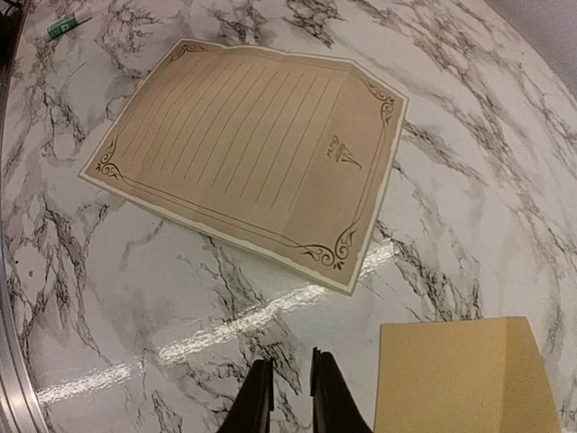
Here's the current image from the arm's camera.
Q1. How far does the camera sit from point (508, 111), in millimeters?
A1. about 261 millimeters

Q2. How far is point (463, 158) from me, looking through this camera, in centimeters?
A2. about 24.1 centimeters

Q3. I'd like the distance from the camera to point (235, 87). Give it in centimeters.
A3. about 26.2 centimeters

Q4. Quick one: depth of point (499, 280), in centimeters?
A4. about 20.4 centimeters

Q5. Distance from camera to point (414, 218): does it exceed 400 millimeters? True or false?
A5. false

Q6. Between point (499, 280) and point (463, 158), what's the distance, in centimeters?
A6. about 11.0 centimeters

